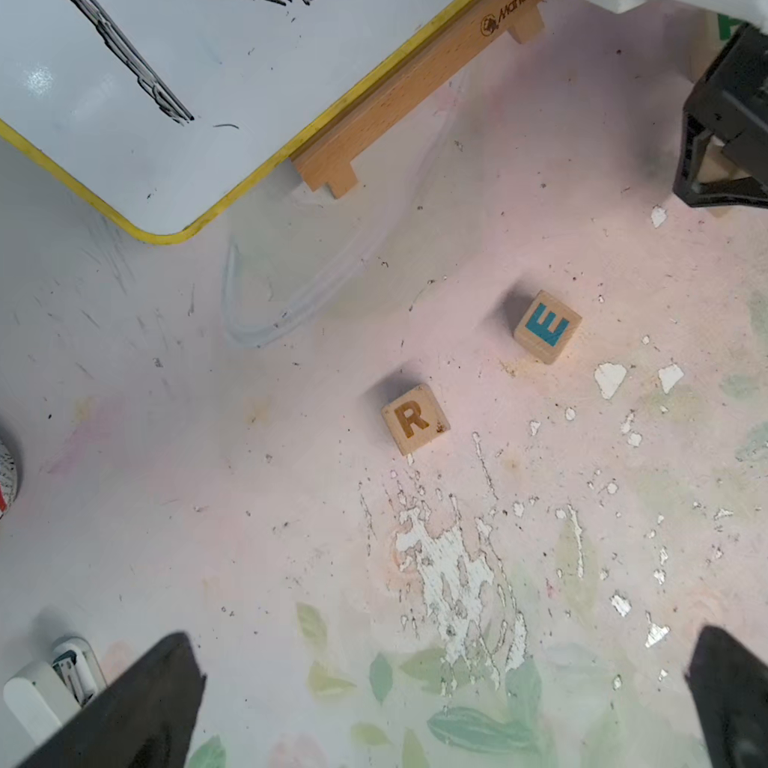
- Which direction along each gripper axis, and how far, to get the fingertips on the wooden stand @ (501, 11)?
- 1.3 in right; 4.7 in up; 10.7 in forward.
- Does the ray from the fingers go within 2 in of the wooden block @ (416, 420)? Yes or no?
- No.
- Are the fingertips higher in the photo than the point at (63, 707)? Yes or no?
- Yes.
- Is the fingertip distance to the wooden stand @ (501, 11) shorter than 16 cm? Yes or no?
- No.
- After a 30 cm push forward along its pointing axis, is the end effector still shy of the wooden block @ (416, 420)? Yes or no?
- No.
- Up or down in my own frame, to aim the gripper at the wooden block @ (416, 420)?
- Down.
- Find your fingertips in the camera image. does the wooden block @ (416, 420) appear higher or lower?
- Higher.
